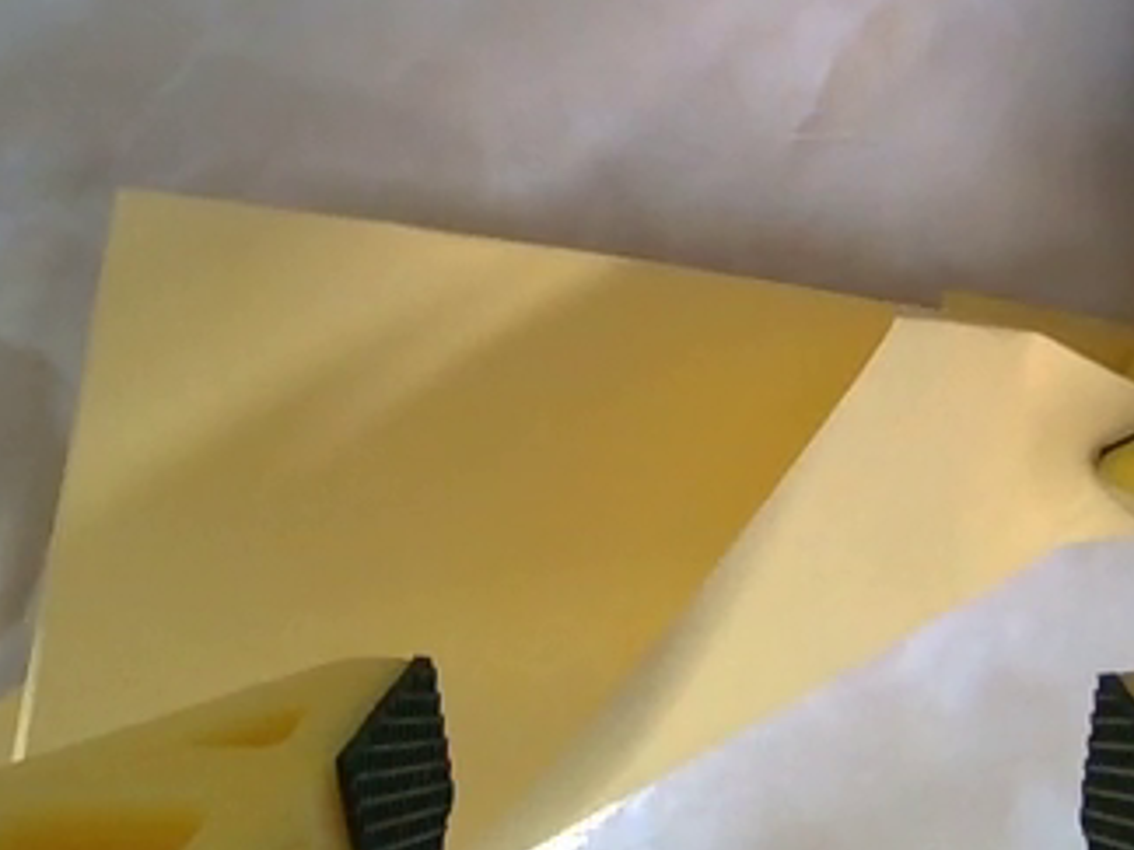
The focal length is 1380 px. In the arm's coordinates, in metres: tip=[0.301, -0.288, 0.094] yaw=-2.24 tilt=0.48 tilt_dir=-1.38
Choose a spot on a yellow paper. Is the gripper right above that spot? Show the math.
Yellow paper: at (365, 438)
Spot straight below the gripper: (569, 463)
Offset right in the image: about -0.023 m
Offset up in the image: about 0.003 m
Image right, in the arm's axes = (cos(yaw), sin(yaw)) = (cos(-2.24), sin(-2.24)) = (-0.620, -0.784)
Image up, in the arm's axes = (-sin(yaw), cos(yaw)) = (0.784, -0.620)
Move = offset right * image right + offset up * image up = -0.023 * (-0.620, -0.784) + 0.003 * (0.784, -0.620) = (0.017, 0.016) m
New position = tip + move = (0.301, -0.288) + (0.017, 0.016) = (0.318, -0.272) m
Length of the move = sqrt(0.017^2 + 0.016^2) = 0.023 m
Lined up (within 0.02 m)? 0.023 >= 0.02, so no
